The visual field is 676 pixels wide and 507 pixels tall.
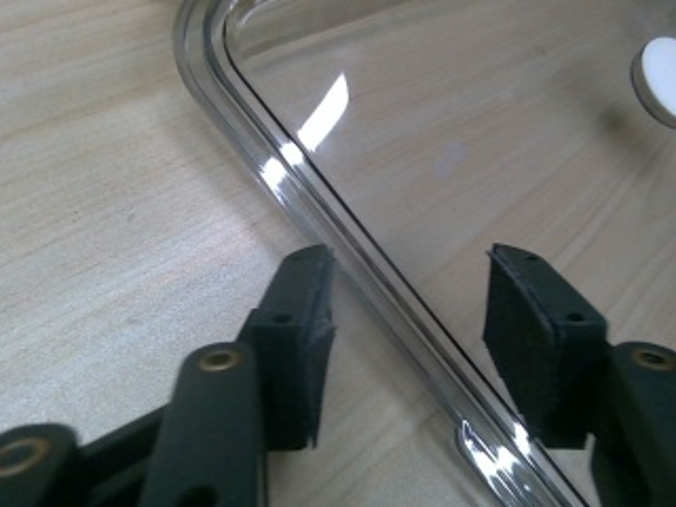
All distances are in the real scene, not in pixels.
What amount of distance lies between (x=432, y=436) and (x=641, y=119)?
0.582ft

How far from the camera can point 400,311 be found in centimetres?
12.0

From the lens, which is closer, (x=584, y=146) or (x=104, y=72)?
(x=104, y=72)

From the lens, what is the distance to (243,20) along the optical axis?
14.3 cm

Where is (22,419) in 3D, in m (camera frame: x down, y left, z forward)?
(0.031, 0.058, 0.087)

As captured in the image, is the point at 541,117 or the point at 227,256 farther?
the point at 541,117

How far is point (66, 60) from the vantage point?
0.119 metres

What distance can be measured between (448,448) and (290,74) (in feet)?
0.376

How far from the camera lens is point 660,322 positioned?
15.0cm

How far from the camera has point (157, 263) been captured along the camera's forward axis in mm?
106

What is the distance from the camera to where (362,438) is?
104mm

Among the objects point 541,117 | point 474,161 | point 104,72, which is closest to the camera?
point 104,72

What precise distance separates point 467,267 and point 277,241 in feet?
0.184

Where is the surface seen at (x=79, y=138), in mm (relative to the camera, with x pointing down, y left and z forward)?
(-27, 62, 112)

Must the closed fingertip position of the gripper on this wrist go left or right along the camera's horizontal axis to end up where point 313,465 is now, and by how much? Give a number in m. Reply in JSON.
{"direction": "left", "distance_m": 0.022}

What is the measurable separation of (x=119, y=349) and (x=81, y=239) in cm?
2.6

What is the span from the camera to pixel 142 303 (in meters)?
0.101

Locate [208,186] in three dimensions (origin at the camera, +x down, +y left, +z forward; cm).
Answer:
(-1.7, 3.3, 11.7)

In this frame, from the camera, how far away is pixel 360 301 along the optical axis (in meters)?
0.118

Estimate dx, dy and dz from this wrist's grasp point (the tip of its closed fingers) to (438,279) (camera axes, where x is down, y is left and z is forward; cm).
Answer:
(0.1, -1.1, 1.6)

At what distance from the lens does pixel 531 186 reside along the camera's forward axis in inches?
6.12

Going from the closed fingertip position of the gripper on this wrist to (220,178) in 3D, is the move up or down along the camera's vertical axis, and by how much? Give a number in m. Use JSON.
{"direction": "up", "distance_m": 0.026}

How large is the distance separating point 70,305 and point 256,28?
3.86 inches

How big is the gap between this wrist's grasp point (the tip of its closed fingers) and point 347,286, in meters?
0.016

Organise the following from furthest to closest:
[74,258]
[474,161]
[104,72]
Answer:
[474,161] > [104,72] > [74,258]

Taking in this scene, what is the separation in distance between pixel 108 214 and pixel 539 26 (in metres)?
0.195
